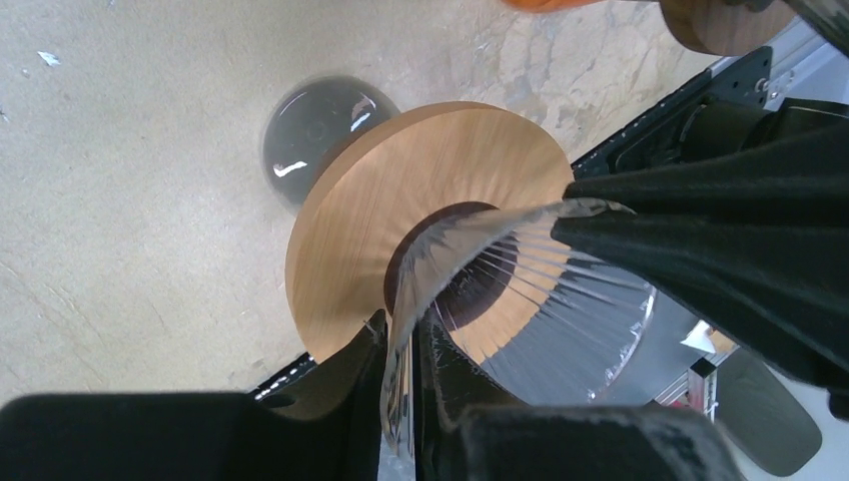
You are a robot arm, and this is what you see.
Question for the scene: gripper goes 20 mm ahead in its facing direction — is the wooden disc at (458, 152) still beyond it?
A: No
B: Yes
Answer: B
In this wrist-cam shot, is the wooden disc at (458, 152) right of the fingers?
A: No
B: Yes
Answer: B
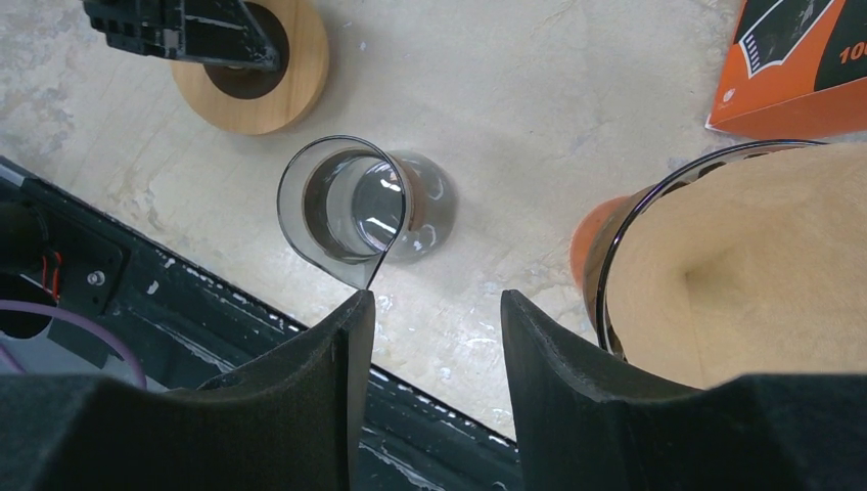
Question for the scene: gripper goes 90 mm ahead in its facing direction — is the wooden disc at (254, 117) still beyond it?
A: Yes
B: No
Answer: A
In this wrist-cam shot, is the wooden disc at (254, 117) right of the fingers?
A: Yes
B: No
Answer: B
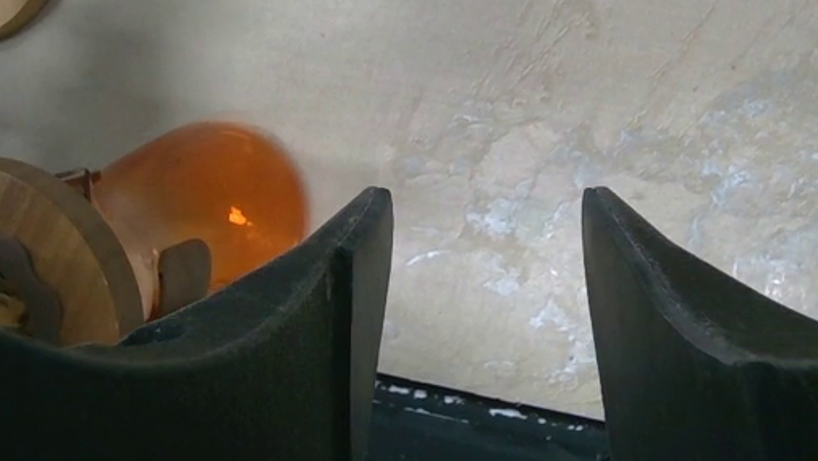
Question for the scene: gripper goes 52 mm ahead in its facing direction — is the wooden disc at (20, 204) still beyond it?
A: Yes
B: No
Answer: B
In this wrist-cam shot, is the wooden disc at (20, 204) right of the fingers?
A: No
B: Yes
Answer: A
